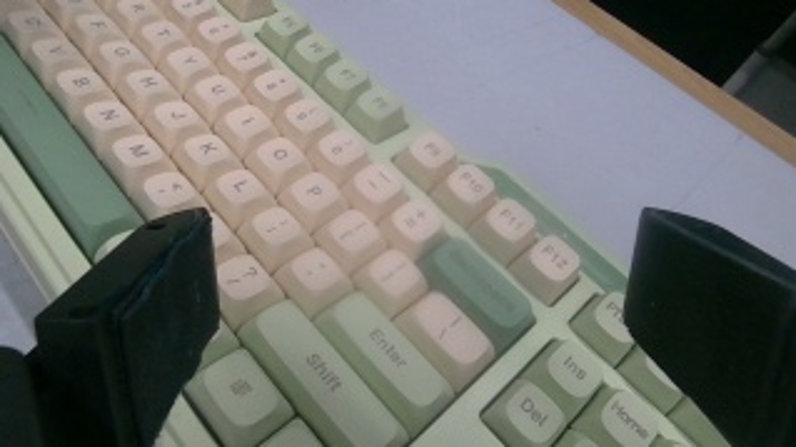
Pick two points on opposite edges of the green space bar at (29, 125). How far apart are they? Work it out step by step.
Real span: about 1.7 cm
Opposite edges: (8, 141), (55, 108)
Span in the image = sqrt((55 - 8)^2 + (141 - 108)^2) = 57 px
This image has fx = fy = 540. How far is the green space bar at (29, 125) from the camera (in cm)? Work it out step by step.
Distance from the camera = focal length * real span / span in the image = 540 * 1.7 / 57 = 16.1 cm
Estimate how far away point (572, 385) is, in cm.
15.1
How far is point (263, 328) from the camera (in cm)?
14.2
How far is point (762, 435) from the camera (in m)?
0.07
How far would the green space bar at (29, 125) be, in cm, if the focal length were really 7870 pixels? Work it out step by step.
Distance from the camera = focal length * real span / span in the image = 7870 * 1.7 / 57 = 234.7 cm
